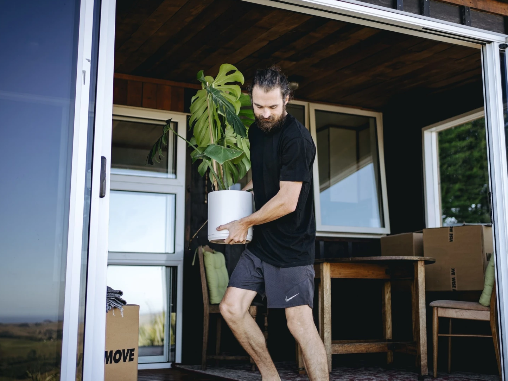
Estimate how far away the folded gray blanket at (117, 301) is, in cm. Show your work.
Edge pixels: (107, 286), (122, 316)
Physical span ≈ 17.3 cm
Span in pixels = sqrt((122 - 107)^2 + (316 - 286)^2) = 34 px
Focal length ≈ 620 px
Depth = focal length * physical span / span in pixels = 620 * 17.3 / 34 = 315.5 cm
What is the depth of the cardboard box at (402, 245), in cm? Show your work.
Edge pixels: (380, 245), (423, 244)
Physical span ≈ 39.0 cm
Span in pixels = sqrt((423 - 380)^2 + (245 - 244)^2) = 43 px
Depth = focal length * physical span / span in pixels = 620 * 39.0 / 43 = 562.3 cm
